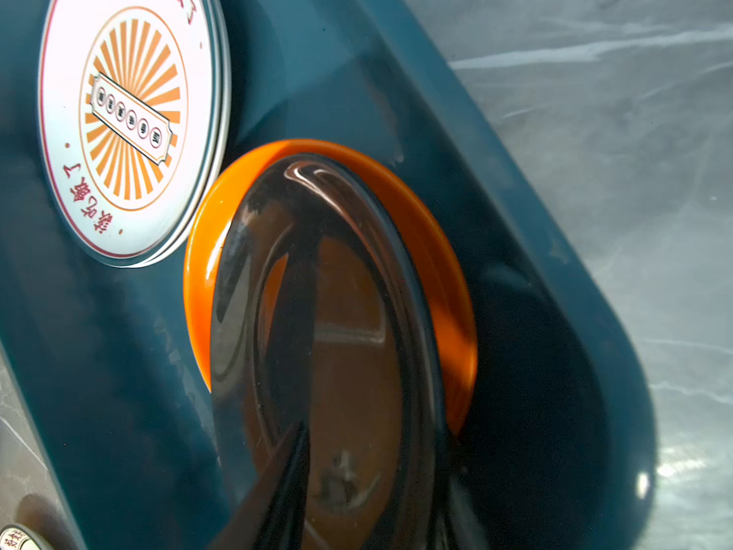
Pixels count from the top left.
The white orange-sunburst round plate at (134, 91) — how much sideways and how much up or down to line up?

Left: 14.2 centimetres, up: 7.9 centimetres

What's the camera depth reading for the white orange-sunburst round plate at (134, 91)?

19.8 centimetres

